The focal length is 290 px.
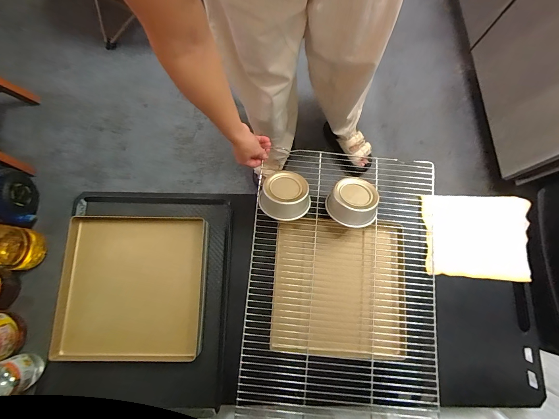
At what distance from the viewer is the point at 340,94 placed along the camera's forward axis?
0.85 meters

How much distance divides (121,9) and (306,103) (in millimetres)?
888

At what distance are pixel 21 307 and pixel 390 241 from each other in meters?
1.34

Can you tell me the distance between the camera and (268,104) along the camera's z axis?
758 mm

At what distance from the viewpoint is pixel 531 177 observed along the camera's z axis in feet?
3.14

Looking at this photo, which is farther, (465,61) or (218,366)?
(465,61)

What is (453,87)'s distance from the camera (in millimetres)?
1271

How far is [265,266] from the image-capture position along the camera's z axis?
62.8cm

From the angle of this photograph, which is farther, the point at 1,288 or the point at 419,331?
the point at 1,288

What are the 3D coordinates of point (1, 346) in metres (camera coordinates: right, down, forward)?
(-0.945, 0.465, 0.980)

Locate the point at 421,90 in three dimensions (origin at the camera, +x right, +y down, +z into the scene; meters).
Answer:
(0.628, -0.527, 1.279)

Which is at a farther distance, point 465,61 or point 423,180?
point 465,61

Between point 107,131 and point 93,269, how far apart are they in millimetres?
897

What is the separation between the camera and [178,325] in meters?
0.59

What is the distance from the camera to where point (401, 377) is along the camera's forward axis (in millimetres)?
583

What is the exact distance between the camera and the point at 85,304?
0.58m

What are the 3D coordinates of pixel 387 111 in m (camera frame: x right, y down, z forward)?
(0.464, -0.423, 1.240)

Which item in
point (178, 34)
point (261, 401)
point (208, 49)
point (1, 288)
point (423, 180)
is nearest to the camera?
point (178, 34)

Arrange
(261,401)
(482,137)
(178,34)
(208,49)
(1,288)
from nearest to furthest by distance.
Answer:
(178,34) < (208,49) < (261,401) < (1,288) < (482,137)

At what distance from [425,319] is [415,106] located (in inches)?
38.69

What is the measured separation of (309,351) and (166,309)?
0.31m

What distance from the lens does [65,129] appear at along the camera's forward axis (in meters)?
1.31

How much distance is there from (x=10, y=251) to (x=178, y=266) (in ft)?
3.07
